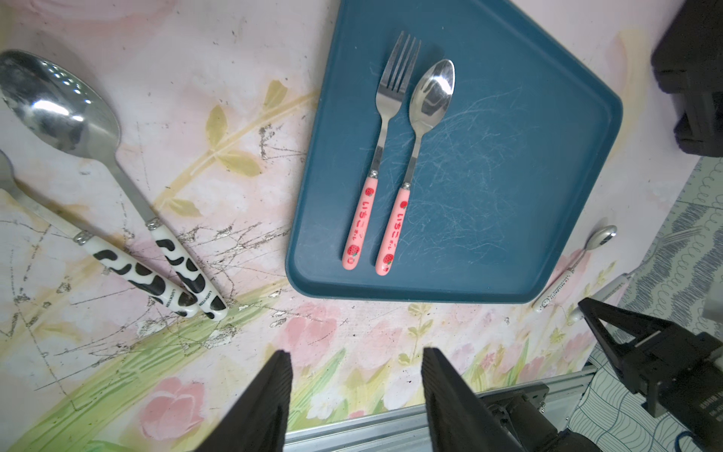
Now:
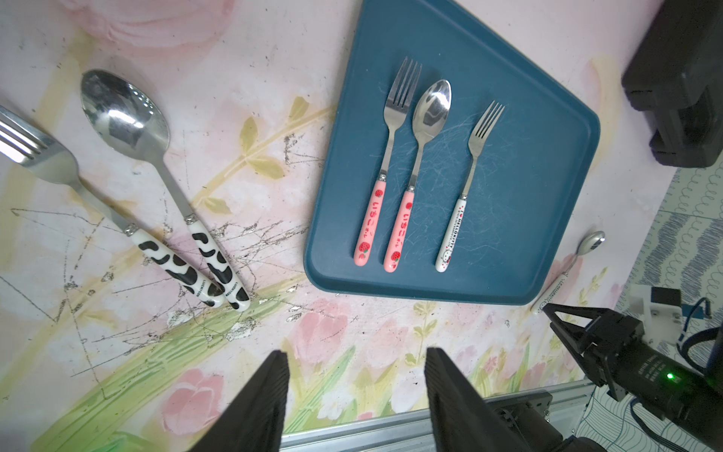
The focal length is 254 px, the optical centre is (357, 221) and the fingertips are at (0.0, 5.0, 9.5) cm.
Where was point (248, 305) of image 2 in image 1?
[226, 313]
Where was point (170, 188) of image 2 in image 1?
[126, 189]
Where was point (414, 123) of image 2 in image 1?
[410, 111]
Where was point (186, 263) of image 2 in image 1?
[152, 271]
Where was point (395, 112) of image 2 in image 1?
[389, 99]
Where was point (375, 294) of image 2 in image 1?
[366, 298]
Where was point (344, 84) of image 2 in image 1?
[329, 64]
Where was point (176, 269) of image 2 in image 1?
[139, 280]
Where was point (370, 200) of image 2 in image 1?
[360, 200]
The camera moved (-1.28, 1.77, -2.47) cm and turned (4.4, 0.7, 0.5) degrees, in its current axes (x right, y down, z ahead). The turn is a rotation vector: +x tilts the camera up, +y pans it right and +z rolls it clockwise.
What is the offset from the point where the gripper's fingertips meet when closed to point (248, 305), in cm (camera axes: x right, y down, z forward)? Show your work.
Match in image 1: (226, 313)
Lens distortion: small
Without the rotation = (226, 313) rotated by (-4.4, -0.7, -0.5) degrees = (219, 338)
Parallax in y = 338 − 305 = 33 px
Pixels from centre = 338 − 221 = 117 px
Depth = (focal length × move down − pixels from centre × move ahead) / parallax = (254 × 1.77 − 117 × (-2.47)) / 33 = (449.58 − (-288.99)) / 33 = 738.57 / 33 = 22.4 cm
Right of the camera ≈ -9.6 cm
Down from the camera ≈ 7.0 cm
Offset = (right, down, depth) − fingertips = (-9.6, 7.0, 22.4) − (0.0, 5.0, 9.5) = (-9.6, 2.0, 12.9) cm
Would the fingertips close on that exact spot? no
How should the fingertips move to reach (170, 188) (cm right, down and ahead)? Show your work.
Match in image 1: (126, 189)
Lens distortion: small
Without the rotation = (126, 189) rotated by (-4.4, -0.7, -0.5) degrees = (122, 210)
Parallax in x = 122 − 170 = -48 px
Pixels from centre = 122 − 357 = -235 px
Depth = (focal length × move right − pixels from centre × move ahead) / parallax = (254 × (-1.28) − (-235) × (-2.47)) / (-48) = (-325.12 − 580.45) / (-48) = -905.57 / (-48) = 18.9 cm
Right of the camera ≈ -14.0 cm
Down from the camera ≈ -2.3 cm
Offset = (right, down, depth) − fingertips = (-14.0, -2.3, 18.9) − (0.0, 5.0, 9.5) = (-14.0, -7.3, 9.4) cm
Would the fingertips close on that exact spot? no
